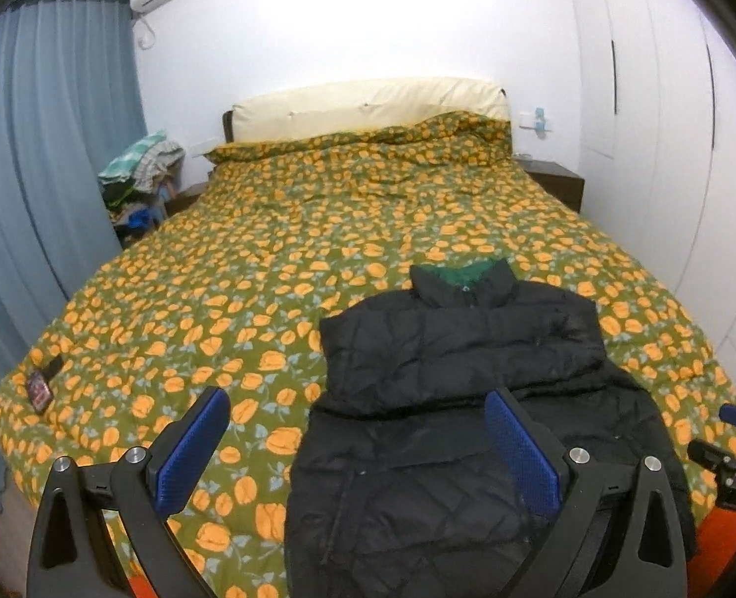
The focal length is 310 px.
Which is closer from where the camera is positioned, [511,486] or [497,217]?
[511,486]

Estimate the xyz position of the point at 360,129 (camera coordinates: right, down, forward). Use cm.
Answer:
(-3.2, -88.1, 141.3)

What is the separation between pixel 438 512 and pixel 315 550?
0.421ft

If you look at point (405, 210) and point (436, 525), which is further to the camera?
point (405, 210)

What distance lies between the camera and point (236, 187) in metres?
1.361

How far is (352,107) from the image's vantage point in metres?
1.408

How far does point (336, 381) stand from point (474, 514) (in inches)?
9.92

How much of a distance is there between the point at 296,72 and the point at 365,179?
0.929m

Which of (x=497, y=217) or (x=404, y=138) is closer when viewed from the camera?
(x=497, y=217)

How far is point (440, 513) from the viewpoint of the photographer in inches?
9.32

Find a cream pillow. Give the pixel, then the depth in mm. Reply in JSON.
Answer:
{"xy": [368, 104], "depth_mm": 1400}

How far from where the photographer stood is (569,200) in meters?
1.416

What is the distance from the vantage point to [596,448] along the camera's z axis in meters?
0.260

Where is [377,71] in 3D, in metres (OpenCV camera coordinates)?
(0.069, -1.310, 1.400)

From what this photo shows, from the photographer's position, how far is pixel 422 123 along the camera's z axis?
4.525 feet

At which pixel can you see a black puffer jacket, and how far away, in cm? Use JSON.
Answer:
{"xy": [462, 401], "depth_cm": 36.2}

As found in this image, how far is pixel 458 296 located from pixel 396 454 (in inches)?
12.28

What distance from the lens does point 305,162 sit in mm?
1382

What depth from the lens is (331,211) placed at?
102.2cm
